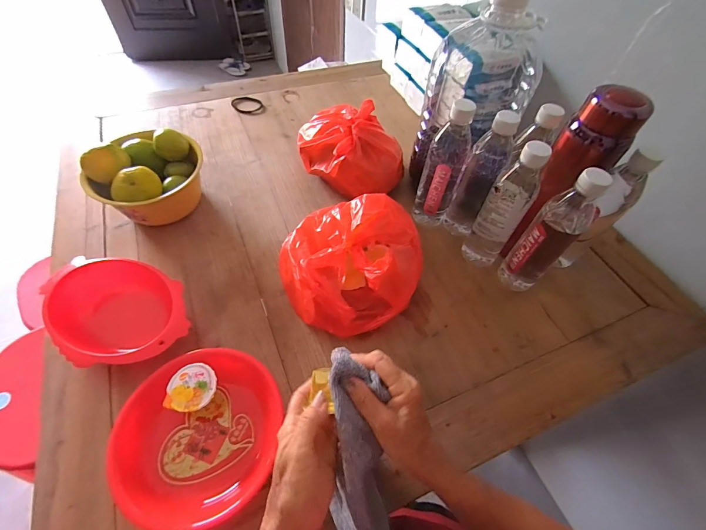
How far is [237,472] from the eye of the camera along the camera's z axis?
392 millimetres

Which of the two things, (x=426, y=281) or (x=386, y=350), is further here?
(x=426, y=281)

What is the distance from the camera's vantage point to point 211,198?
64.7 centimetres

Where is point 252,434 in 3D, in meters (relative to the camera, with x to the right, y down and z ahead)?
(-0.126, 0.212, 0.419)

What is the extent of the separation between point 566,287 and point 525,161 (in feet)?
0.88

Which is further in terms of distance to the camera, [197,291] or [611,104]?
[197,291]

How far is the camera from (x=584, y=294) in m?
0.56

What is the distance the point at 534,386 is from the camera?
483 millimetres

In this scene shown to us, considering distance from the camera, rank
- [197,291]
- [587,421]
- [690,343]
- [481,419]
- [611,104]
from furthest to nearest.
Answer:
[587,421]
[690,343]
[197,291]
[481,419]
[611,104]

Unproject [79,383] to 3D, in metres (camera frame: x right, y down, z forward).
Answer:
(-0.366, 0.158, 0.449)

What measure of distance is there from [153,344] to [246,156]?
0.44 m

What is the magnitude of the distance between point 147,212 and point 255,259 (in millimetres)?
196

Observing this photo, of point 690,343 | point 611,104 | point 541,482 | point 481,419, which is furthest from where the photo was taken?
point 541,482

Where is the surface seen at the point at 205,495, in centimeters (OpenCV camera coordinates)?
(-16.6, 25.8, 37.6)

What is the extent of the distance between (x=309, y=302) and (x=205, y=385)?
16.7 centimetres

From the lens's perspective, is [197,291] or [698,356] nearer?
[197,291]

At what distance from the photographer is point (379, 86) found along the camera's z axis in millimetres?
877

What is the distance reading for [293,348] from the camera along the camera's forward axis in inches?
19.36

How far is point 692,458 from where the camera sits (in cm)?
77.0

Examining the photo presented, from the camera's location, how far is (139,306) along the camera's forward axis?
511 mm

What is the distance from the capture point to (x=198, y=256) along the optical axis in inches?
22.54

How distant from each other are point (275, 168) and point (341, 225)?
0.901ft

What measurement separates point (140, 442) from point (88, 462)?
0.08 m
